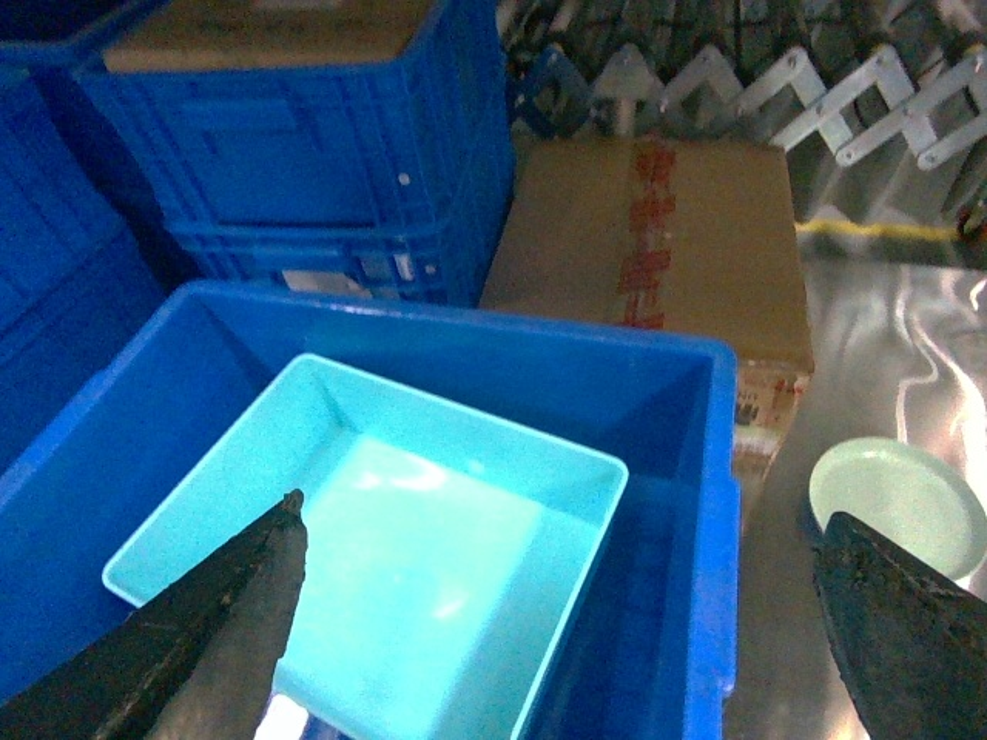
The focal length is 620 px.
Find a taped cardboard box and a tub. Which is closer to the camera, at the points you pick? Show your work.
Taped cardboard box: pixel (663, 238), depth ~ 80.5 cm
Tub: pixel (387, 540), depth ~ 54.6 cm
Comparison: 54.6 < 80.5
Answer: tub
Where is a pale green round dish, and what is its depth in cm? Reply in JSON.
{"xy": [898, 506], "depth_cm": 72.9}
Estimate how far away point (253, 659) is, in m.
0.083
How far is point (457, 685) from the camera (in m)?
0.463
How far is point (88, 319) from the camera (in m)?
0.654
